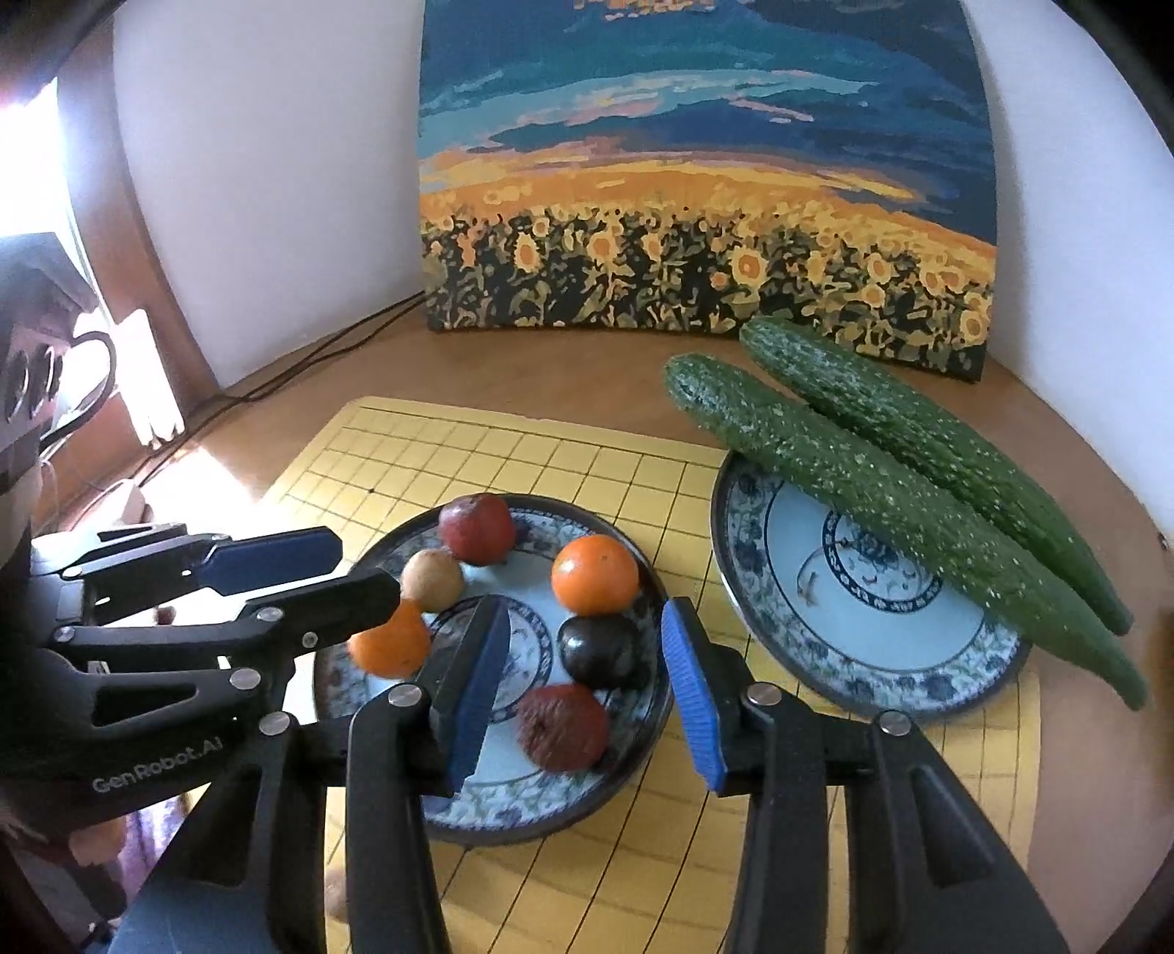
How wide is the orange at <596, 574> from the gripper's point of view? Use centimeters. About 3.0 cm
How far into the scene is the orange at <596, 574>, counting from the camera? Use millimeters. About 151 mm
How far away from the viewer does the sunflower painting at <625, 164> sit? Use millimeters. About 269 mm
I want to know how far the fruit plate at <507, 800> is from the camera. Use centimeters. About 12.5 cm
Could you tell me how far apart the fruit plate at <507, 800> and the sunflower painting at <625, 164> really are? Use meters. About 0.380 m
